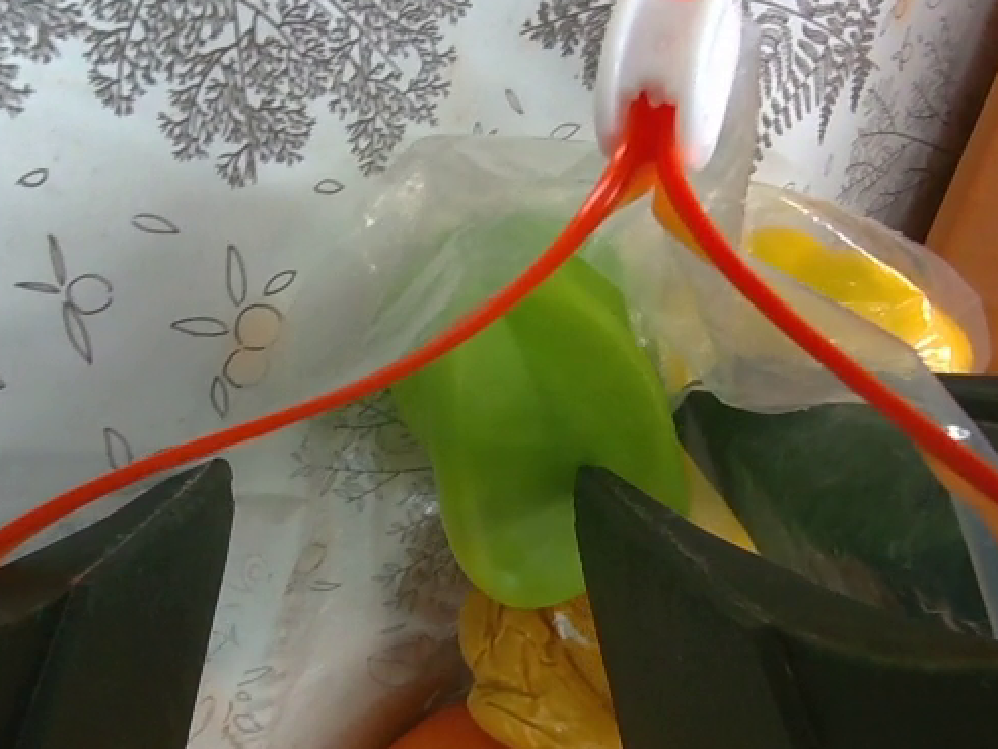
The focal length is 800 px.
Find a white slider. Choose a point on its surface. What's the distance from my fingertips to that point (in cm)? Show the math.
Where the fingertips would meet: pixel (400, 483), depth ≈ 14.9 cm
White slider: pixel (670, 49), depth ≈ 9.3 cm
Ahead = object depth − fingertip depth = 9.3 − 14.9 = -5.6 cm
Right of the fingertips ≈ 3.2 cm
Down from the fingertips ≈ -5.8 cm
Total distance = √(ahead² + right² + down²) = √((-5.6)² + 3.2² + (-5.8)²) = 8.7 cm
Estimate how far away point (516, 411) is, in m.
0.144
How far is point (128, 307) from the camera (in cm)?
12.9
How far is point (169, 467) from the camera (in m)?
0.143
